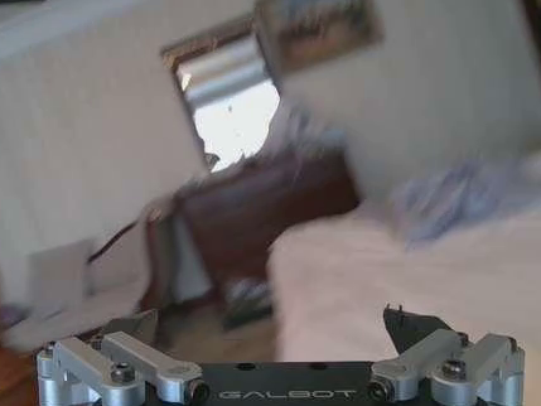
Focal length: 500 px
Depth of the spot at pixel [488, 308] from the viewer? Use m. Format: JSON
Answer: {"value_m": 0.74}
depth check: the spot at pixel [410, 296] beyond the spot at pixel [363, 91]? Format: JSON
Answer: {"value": false}
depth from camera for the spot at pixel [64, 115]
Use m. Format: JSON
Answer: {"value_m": 3.62}
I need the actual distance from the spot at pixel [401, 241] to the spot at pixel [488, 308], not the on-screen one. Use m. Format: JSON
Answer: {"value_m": 0.50}
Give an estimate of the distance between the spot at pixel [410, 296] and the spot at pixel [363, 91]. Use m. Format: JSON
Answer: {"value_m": 2.98}
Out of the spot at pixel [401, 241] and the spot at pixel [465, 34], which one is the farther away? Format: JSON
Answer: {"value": "spot at pixel [465, 34]"}
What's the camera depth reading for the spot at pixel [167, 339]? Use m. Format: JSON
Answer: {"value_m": 3.20}
